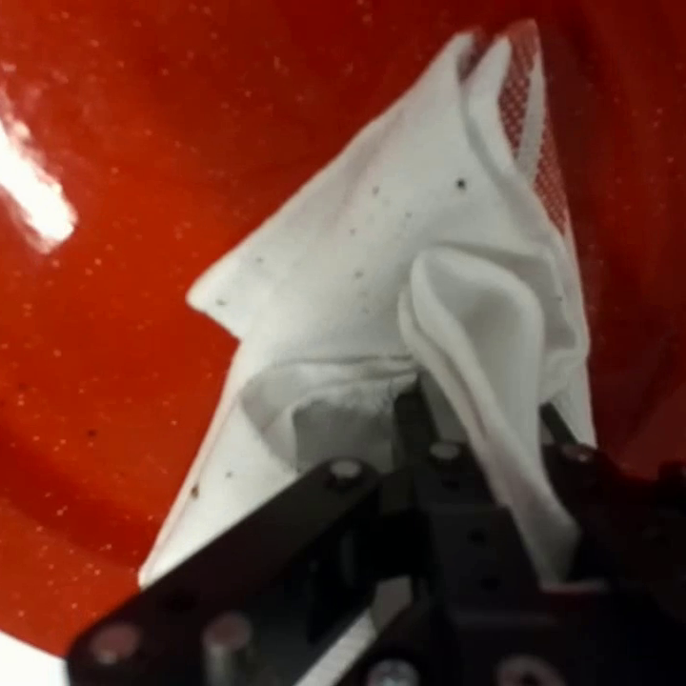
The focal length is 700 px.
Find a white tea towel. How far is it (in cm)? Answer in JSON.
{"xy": [402, 277], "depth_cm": 15.2}
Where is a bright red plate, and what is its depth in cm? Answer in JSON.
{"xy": [9, 158], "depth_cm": 17.1}
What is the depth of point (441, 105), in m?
0.14
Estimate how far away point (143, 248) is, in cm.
18.0
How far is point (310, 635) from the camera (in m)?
0.11
